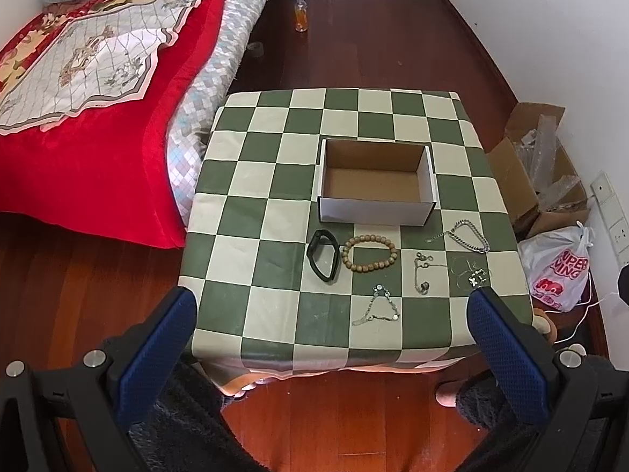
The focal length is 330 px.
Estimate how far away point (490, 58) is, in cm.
153.9
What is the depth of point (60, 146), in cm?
58.1
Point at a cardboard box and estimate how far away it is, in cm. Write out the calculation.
Location: (379, 183)
Edge pixels: (375, 224), (380, 141)
Size in the image = sqrt((380 - 375)**2 + (224 - 141)**2) = 83 px
True size ~ 14.3 cm
Depth = focal length * true size / size in the image = 330 * 14.3 / 83 = 56.9 cm
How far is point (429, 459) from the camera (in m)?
0.624
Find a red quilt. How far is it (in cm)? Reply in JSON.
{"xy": [93, 173], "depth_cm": 60.3}
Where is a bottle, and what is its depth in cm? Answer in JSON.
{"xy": [301, 25], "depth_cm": 174.7}
